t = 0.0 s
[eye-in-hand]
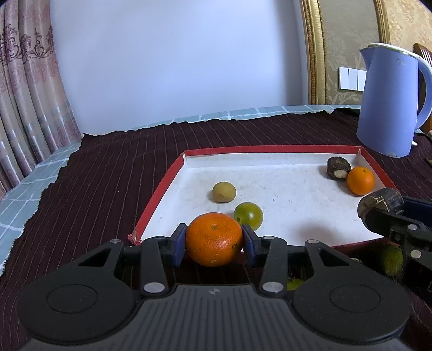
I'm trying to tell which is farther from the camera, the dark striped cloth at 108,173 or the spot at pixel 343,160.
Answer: the dark striped cloth at 108,173
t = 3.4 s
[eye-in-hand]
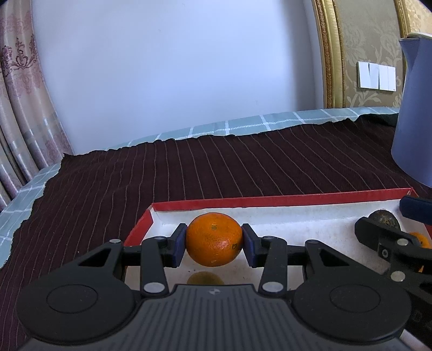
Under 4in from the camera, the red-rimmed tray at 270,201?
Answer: no
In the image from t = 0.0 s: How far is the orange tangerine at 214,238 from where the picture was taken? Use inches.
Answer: around 4.9in
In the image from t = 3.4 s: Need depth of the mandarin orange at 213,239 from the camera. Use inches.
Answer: around 4.9in
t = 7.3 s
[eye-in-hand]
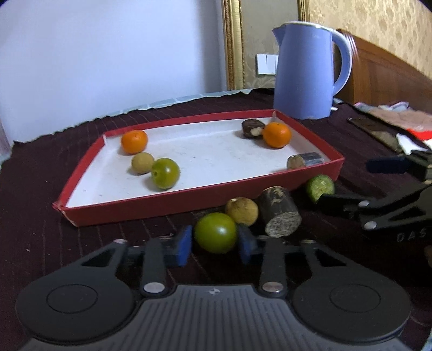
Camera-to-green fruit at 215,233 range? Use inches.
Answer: around 5.3in
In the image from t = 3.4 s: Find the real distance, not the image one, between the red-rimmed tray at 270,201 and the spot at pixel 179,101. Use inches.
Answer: around 25.3in
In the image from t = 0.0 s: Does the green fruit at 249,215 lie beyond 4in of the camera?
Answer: yes
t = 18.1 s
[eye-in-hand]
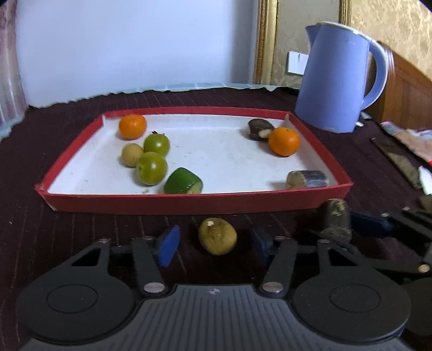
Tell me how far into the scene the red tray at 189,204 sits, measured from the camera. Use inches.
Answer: around 6.5in
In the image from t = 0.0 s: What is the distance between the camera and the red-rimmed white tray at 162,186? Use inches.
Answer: around 10.7in
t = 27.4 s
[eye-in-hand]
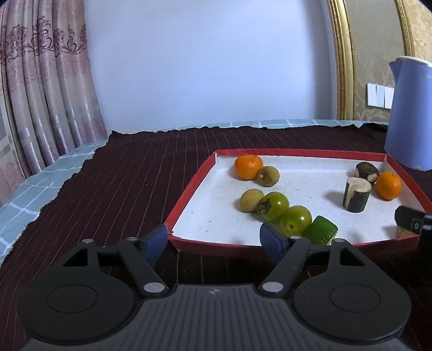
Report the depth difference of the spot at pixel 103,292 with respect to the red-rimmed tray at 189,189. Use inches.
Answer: around -7.8in
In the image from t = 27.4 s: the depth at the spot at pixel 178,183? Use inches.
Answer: around 12.9in
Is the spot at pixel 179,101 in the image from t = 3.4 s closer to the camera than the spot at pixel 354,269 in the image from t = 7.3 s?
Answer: no
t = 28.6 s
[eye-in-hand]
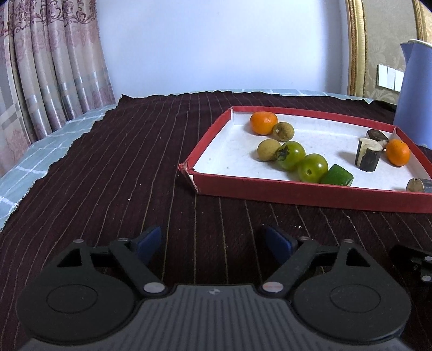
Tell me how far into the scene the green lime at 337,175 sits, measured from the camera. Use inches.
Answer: around 6.6in
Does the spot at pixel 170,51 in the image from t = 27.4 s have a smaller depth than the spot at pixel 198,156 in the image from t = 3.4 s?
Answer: no
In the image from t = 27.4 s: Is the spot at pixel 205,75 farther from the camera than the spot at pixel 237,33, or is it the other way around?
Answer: the spot at pixel 205,75
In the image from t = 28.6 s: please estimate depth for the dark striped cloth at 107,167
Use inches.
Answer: around 11.0in
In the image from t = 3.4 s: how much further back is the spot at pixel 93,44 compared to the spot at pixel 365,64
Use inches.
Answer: around 6.2in
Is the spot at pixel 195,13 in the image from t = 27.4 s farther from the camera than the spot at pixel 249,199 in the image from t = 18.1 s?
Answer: yes
